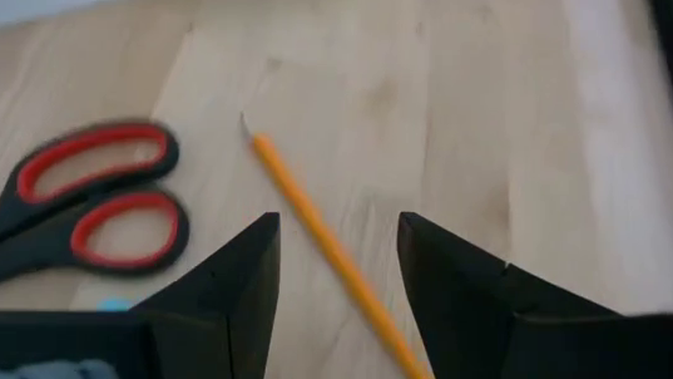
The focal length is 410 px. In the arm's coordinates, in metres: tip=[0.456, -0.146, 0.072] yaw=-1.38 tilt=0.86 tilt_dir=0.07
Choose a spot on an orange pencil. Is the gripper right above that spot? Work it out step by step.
Orange pencil: pixel (337, 256)
Spot straight below the gripper: (298, 282)
Error right in the image ≈ 0.016 m
Error up in the image ≈ 0.011 m
Image right, in the arm's axes = (cos(yaw), sin(yaw)) = (cos(-1.38), sin(-1.38)) = (0.190, -0.982)
Image up, in the arm's axes = (-sin(yaw), cos(yaw)) = (0.982, 0.190)
Move = error right × image right + error up × image up = 0.016 × (0.190, -0.982) + 0.011 × (0.982, 0.190) = (0.014, -0.014) m
Goal = tip + move = (0.456, -0.146) + (0.014, -0.014) = (0.470, -0.160) m
Length of the move = √(0.014² + (-0.014)²) = 0.01980 m
Lined up (within 0.02 m)? 0.01980 < 0.02, so yes
